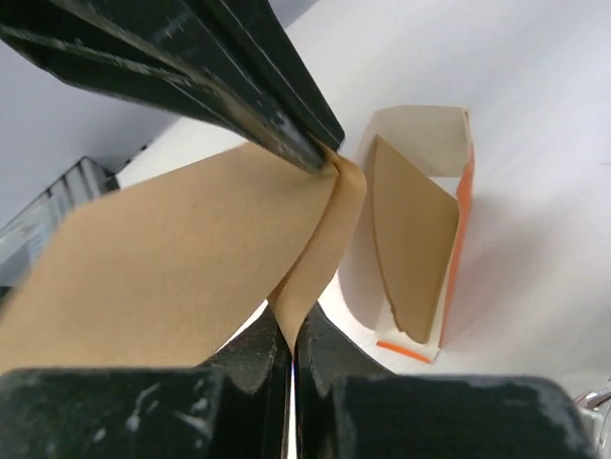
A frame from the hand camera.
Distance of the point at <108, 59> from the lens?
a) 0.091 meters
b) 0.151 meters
a
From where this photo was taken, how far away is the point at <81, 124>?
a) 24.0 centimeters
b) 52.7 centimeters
b
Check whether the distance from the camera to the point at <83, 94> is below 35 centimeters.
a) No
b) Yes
a
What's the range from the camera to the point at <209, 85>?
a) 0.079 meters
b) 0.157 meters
a
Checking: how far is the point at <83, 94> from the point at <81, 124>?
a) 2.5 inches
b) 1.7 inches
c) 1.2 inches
b
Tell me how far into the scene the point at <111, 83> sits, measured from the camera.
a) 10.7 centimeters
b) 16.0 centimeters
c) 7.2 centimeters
a
